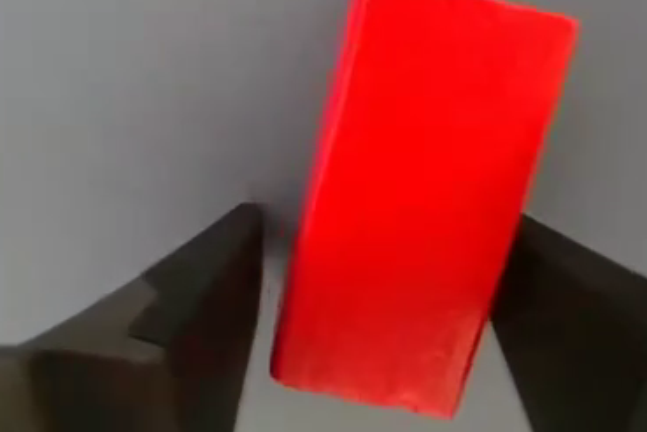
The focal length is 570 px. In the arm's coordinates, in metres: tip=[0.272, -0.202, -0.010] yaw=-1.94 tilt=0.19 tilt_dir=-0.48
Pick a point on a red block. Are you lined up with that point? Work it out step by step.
Red block: at (426, 174)
Where the gripper would land: (369, 236)
Gap right in the picture ≈ 0.004 m
Gap up in the picture ≈ 0.019 m
Picture right, in the arm's axes = (cos(yaw), sin(yaw)) = (cos(-1.94), sin(-1.94)) = (-0.361, -0.933)
Picture up, in the arm's axes = (-sin(yaw), cos(yaw)) = (0.933, -0.361)
Move = gap right · picture right + gap up · picture up = 0.004 · (-0.361, -0.933) + 0.019 · (0.933, -0.361) = (0.016, -0.011) m
New position = tip + move = (0.272, -0.202) + (0.016, -0.011) = (0.288, -0.213) m
Distance to move = √(0.016² + (-0.011)²) = 0.019 m
Lined up (within 0.02 m)? 0.019 < 0.02, so yes
